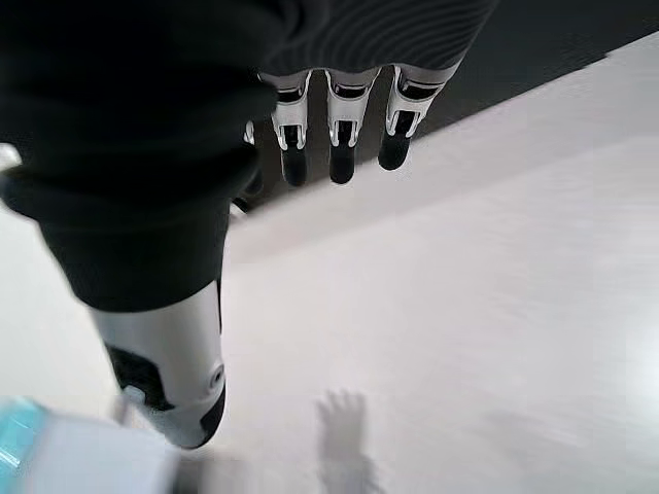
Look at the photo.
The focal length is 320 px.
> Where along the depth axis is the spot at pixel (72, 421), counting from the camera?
427 millimetres
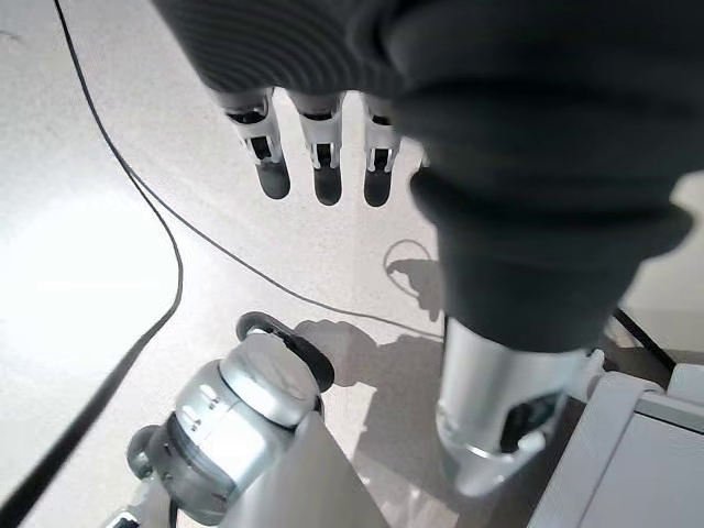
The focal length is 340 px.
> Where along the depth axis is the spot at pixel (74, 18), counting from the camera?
520 millimetres
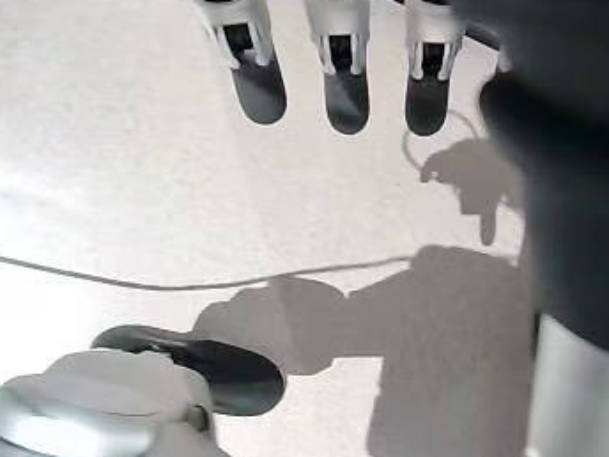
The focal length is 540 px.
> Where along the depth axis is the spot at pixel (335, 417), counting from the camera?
580 millimetres
